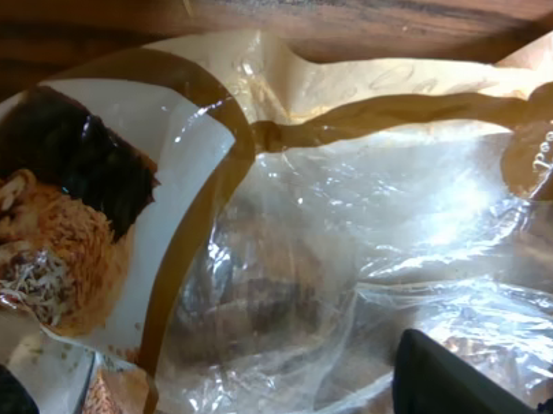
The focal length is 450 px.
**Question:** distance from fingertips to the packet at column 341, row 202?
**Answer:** 4.2 centimeters

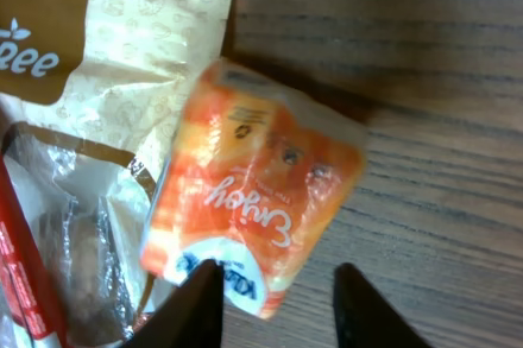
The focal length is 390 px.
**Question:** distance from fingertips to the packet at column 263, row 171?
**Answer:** 2.7 centimeters

